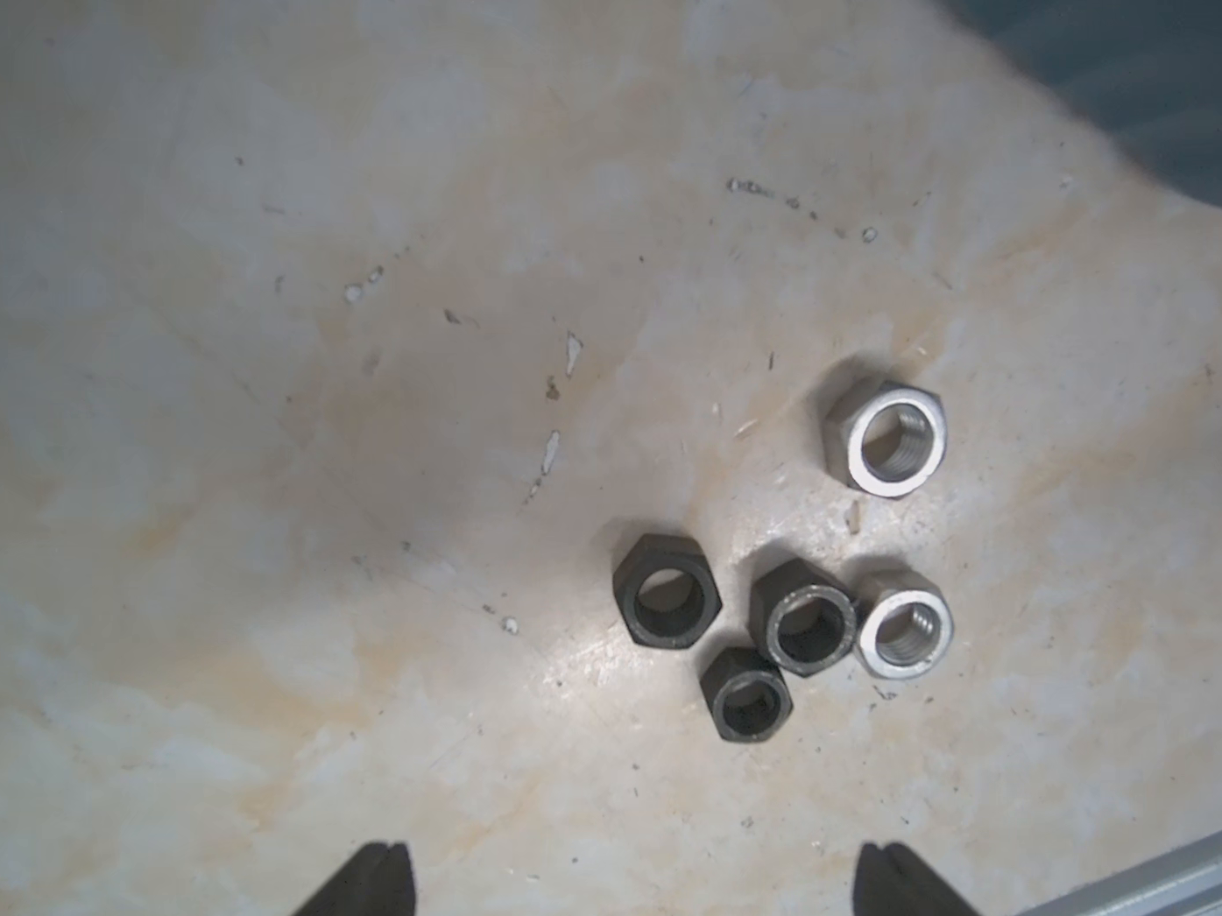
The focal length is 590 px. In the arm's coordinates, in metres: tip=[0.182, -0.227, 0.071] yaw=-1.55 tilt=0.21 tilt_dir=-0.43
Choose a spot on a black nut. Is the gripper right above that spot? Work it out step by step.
Black nut: at (669, 614)
Going straight down, the gripper lands at: (595, 661)
Offset right in the picture ~ 0.019 m
Offset up in the picture ~ 0.014 m
Picture right, in the arm's axes = (cos(yaw), sin(yaw)) = (cos(-1.55), sin(-1.55)) = (0.021, -1.000)
Picture up, in the arm's axes = (-sin(yaw), cos(yaw)) = (1.000, 0.021)
Move = offset right * picture right + offset up * picture up = 0.019 * (0.021, -1.000) + 0.014 * (1.000, 0.021) = (0.014, -0.019) m
Goal = tip + move = (0.182, -0.227) + (0.014, -0.019) = (0.196, -0.246) m
Length of the move = sqrt(0.014**2 + (-0.019)**2) = 0.024 m
Lined up (within 0.02 m)? 0.024 >= 0.02, so no
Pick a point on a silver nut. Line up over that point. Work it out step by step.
Silver nut: at (879, 461)
Going straight down, the gripper lands at: (595, 661)
Offset right in the picture ~ 0.070 m
Offset up in the picture ~ 0.050 m
Picture right, in the arm's axes = (cos(yaw), sin(yaw)) = (cos(-1.55), sin(-1.55)) = (0.021, -1.000)
Picture up, in the arm's axes = (-sin(yaw), cos(yaw)) = (1.000, 0.021)
Move = offset right * picture right + offset up * picture up = 0.070 * (0.021, -1.000) + 0.050 * (1.000, 0.021) = (0.051, -0.069) m
Goal = tip + move = (0.182, -0.227) + (0.051, -0.069) = (0.233, -0.296) m
Length of the move = sqrt(0.051**2 + (-0.069)**2) = 0.086 m
Lined up to begin with (within 0.02 m)? 0.086 >= 0.02, so no
